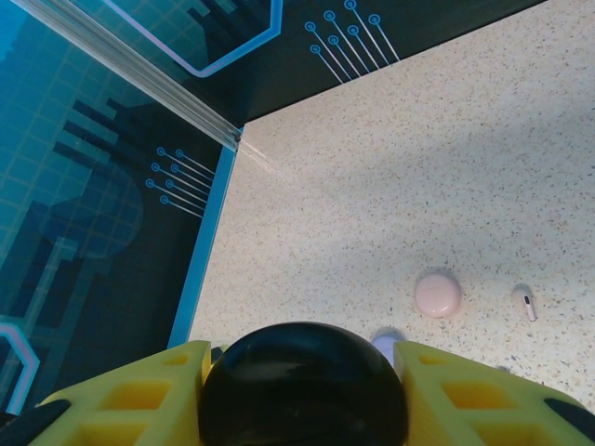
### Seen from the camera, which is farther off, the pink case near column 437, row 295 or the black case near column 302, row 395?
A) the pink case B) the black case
A) the pink case

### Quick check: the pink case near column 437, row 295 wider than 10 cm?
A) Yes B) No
B) No

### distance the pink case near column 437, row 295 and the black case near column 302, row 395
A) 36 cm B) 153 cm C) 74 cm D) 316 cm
A) 36 cm

